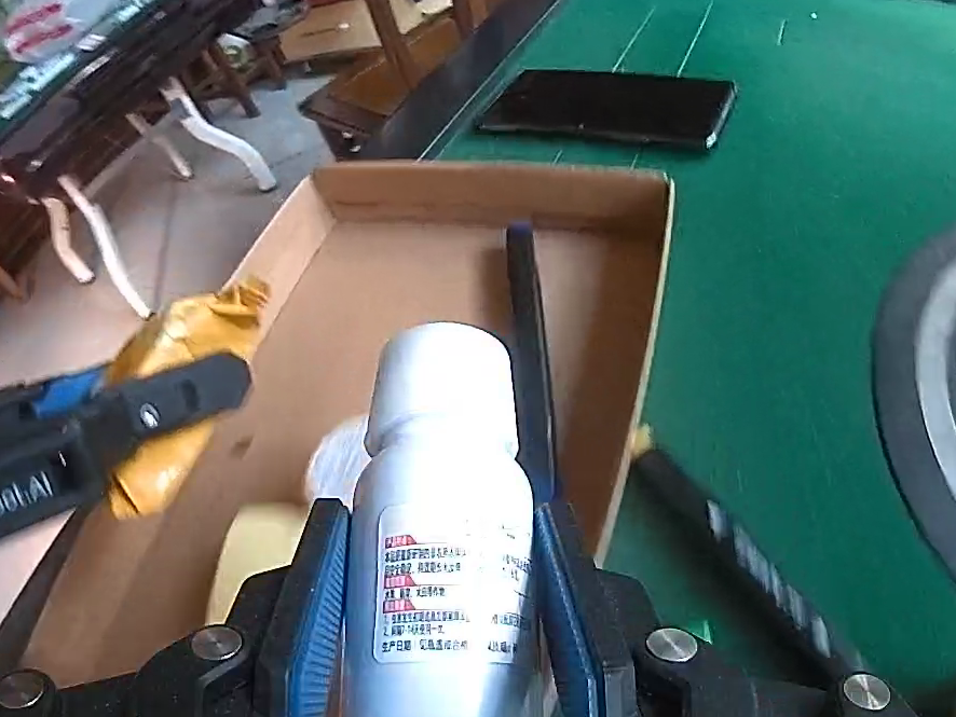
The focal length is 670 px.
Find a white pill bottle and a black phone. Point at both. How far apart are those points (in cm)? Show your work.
White pill bottle: at (442, 542), depth ≈ 10.1 cm
Black phone: at (610, 111), depth ≈ 36.9 cm
Difference across the image ≈ 20.4 cm
Depth difference = 36.9 − 10.1 = 26.8 cm
Straight-line distance = √(difference across the image² + depth difference²) = √(20.4² + 26.8²) = 33.7 cm
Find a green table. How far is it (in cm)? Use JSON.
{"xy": [879, 111], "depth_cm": 30.6}
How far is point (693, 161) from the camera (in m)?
0.329
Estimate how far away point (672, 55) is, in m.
0.405
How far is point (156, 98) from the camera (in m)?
1.710
